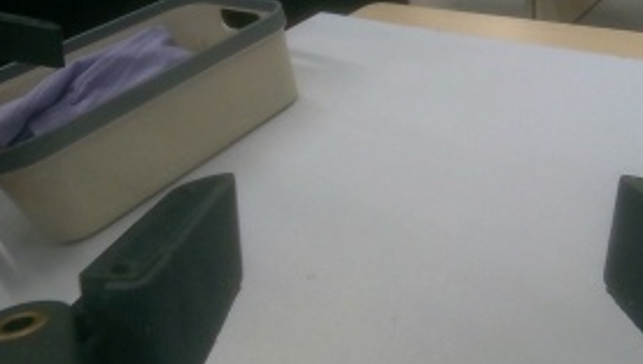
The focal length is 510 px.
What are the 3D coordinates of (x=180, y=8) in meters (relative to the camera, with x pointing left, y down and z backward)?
(0.153, -0.191, -0.570)

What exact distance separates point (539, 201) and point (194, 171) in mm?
276

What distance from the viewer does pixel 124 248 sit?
0.234ft

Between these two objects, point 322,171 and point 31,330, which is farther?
point 322,171

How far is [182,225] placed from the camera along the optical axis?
0.251 feet

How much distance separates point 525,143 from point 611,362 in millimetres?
177

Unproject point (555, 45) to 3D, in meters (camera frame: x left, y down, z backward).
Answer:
(-0.243, -0.142, -0.500)

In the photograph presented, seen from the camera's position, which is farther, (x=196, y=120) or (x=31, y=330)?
(x=196, y=120)

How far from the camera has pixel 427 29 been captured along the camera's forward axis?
0.610 metres

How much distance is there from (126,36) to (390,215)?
0.370 metres

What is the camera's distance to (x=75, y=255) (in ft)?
1.265

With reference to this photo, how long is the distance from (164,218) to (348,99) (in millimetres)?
404

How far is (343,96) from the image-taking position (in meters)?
0.477

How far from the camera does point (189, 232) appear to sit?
0.075 meters

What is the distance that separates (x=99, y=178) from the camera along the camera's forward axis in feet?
1.255

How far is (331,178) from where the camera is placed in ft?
1.256

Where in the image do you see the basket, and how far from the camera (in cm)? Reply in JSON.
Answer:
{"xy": [164, 122], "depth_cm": 40.2}
